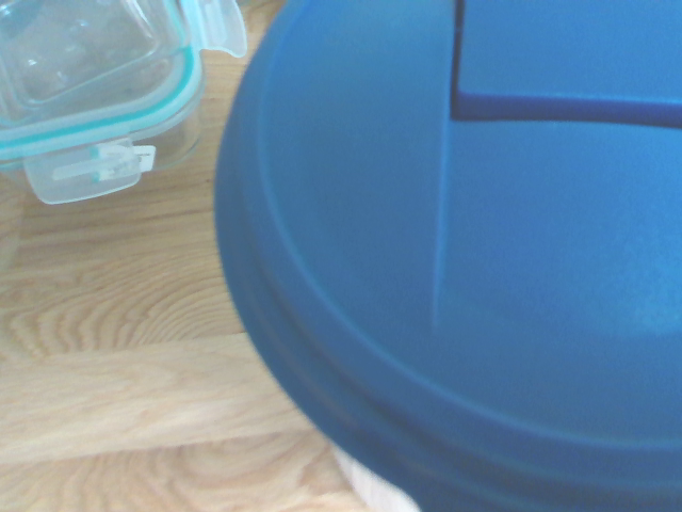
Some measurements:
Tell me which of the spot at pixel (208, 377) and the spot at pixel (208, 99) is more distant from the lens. the spot at pixel (208, 99)
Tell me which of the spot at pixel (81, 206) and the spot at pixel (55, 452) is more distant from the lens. the spot at pixel (81, 206)
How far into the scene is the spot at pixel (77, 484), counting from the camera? 12 inches
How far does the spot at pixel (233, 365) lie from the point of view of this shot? 12 inches
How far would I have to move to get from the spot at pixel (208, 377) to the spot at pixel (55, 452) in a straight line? 3 inches
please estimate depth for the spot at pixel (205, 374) 12 inches
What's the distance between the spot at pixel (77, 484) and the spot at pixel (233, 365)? 3 inches
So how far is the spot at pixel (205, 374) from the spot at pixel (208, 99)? 7 inches
